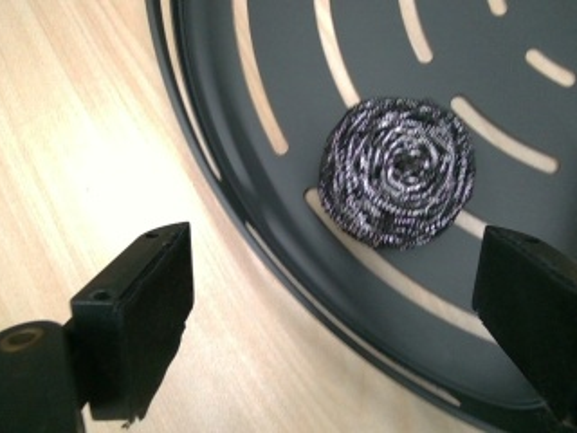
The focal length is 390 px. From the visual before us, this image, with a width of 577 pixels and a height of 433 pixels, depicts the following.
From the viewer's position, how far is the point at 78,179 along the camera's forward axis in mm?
198

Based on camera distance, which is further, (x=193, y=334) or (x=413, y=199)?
(x=193, y=334)

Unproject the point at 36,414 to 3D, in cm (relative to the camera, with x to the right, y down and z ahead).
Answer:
(-3.1, 2.4, 4.8)

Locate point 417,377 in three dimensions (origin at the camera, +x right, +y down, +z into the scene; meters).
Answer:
(0.059, 0.074, 0.177)

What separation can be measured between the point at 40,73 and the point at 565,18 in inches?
10.17

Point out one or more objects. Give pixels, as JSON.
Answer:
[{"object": "coiled steel-wire scouring ball", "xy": [395, 172]}]

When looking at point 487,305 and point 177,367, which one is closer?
point 487,305

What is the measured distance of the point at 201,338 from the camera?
18.8 centimetres

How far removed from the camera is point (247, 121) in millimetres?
190

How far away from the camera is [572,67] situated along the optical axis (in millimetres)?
178

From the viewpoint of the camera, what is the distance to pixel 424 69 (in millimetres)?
185

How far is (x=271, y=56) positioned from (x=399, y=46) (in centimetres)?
6.2

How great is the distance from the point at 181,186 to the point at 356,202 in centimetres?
8.9

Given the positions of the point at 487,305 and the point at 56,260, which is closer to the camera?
the point at 487,305

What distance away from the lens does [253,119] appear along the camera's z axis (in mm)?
190

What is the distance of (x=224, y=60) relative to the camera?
192 mm

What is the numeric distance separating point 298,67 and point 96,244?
0.132m

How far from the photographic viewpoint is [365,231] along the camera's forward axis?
15.4cm
